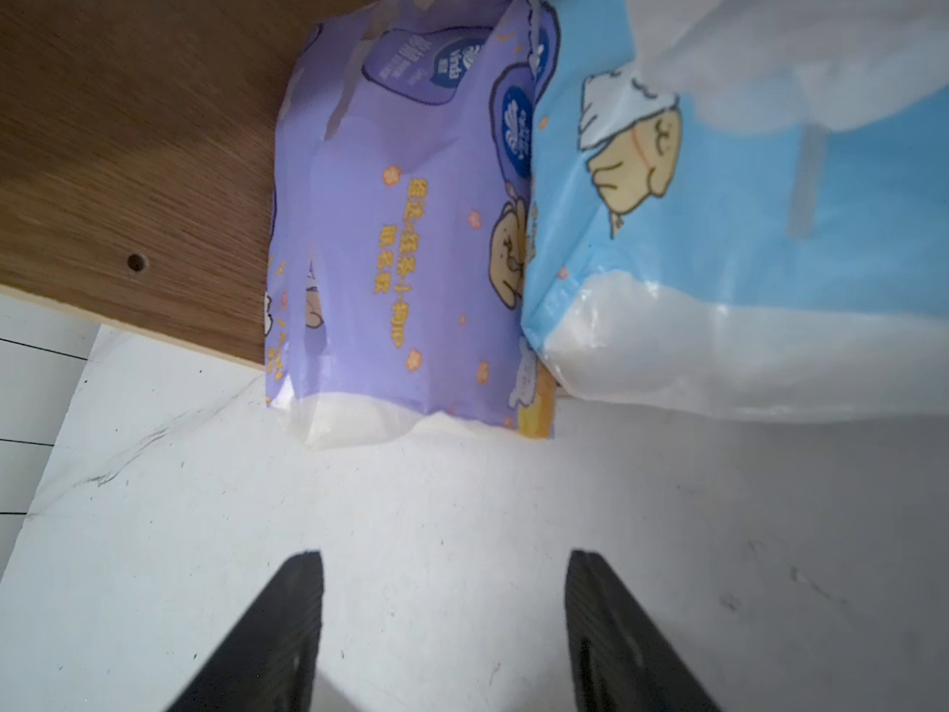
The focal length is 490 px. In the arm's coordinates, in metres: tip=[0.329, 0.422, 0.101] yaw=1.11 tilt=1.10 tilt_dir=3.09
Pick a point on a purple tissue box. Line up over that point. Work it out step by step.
Purple tissue box: pixel (407, 230)
Spot straight below the gripper: (611, 582)
Offset right in the image ≈ -0.016 m
Offset up in the image ≈ 0.084 m
Image right, in the arm's axes = (cos(yaw), sin(yaw)) = (cos(1.11), sin(1.11)) = (0.445, 0.896)
Image up, in the arm's axes = (-sin(yaw), cos(yaw)) = (-0.896, 0.445)
Move = offset right · image right + offset up · image up = -0.016 · (0.445, 0.896) + 0.084 · (-0.896, 0.445) = (-0.082, 0.023) m
Goal = tip + move = (0.329, 0.422) + (-0.082, 0.023) = (0.247, 0.445) m
Length of the move = √((-0.082)² + 0.023²) = 0.085 m
Lined up before moving (within 0.02 m)? 0.085 ≥ 0.02, so no
